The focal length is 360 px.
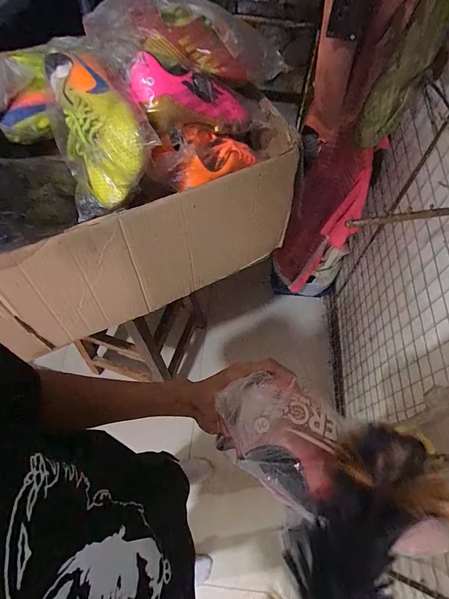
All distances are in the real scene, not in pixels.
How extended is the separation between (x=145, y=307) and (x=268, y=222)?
29.8 cm

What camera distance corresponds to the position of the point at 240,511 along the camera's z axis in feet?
4.493

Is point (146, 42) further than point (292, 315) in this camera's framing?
No

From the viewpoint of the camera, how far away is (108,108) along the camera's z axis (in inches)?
20.69

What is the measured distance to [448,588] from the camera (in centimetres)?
74.1

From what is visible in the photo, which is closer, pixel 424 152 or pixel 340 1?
pixel 340 1

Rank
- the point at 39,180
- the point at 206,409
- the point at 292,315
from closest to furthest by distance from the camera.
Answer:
the point at 206,409 < the point at 39,180 < the point at 292,315

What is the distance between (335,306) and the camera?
164.4 centimetres

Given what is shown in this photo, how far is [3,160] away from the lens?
0.533 m

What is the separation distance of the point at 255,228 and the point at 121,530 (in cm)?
53.6

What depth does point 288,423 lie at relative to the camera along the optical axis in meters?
0.307

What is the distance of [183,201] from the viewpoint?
1.950ft

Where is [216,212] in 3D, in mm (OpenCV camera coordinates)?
(-14, -155, 645)

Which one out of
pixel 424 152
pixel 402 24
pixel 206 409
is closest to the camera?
pixel 206 409

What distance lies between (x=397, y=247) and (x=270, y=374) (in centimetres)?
86.9

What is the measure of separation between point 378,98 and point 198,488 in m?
1.426

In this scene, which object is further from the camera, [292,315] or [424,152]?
[292,315]

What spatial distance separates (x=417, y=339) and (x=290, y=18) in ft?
5.991

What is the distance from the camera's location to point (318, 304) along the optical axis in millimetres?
1673

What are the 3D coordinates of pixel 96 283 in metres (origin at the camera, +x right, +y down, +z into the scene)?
(-0.227, -0.029, 0.642)

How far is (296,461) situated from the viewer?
0.307 m

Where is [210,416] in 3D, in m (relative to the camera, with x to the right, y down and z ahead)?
(-0.016, 0.129, 0.401)

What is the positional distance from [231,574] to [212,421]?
1.167 meters
